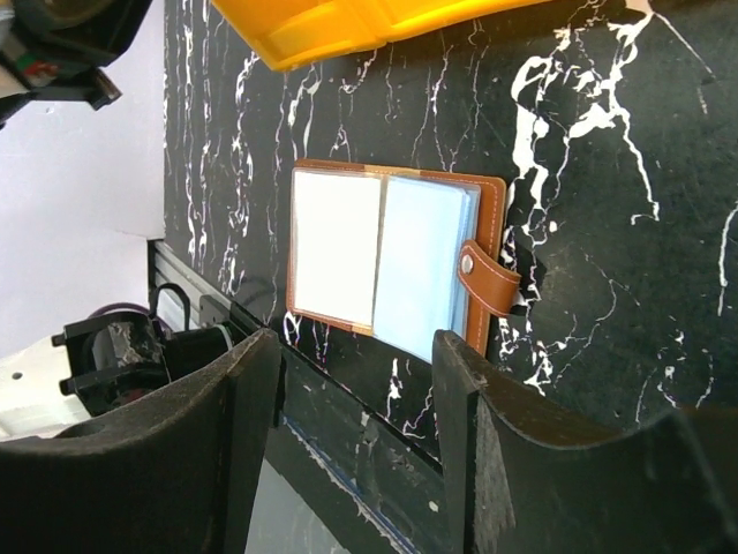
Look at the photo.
- In terms of depth, which comes first from the camera: pixel column 415, row 313 or pixel column 269, row 52?
- Pixel column 415, row 313.
- I want to know how far pixel column 25, row 386 is from the camera.
- 38.9 centimetres.
- How far from pixel column 25, row 386 is pixel column 39, row 383?
- 1.0 centimetres.
